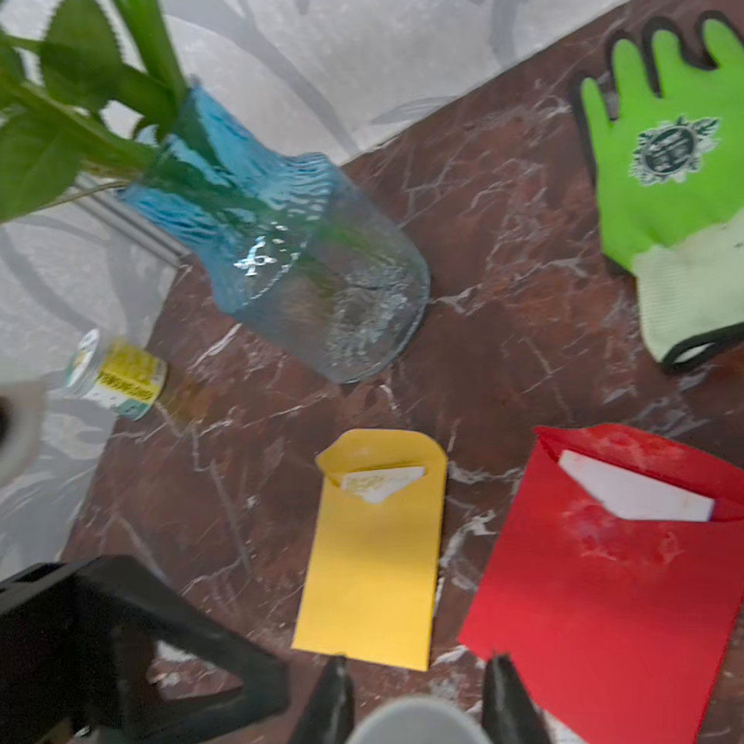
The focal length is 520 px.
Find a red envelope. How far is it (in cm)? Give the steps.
Pixel: (613, 603)
Opposite edges: (565, 724), (664, 438)
Apparent size = sqrt((664 - 565)^2 + (724 - 438)^2) = 303 px
Real size: about 12.2 cm
Distance = focal length * real size / apparent size = 520 * 12.2 / 303 = 20.9 cm
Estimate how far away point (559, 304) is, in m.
0.319
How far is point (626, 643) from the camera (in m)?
0.220
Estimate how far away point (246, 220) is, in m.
0.314
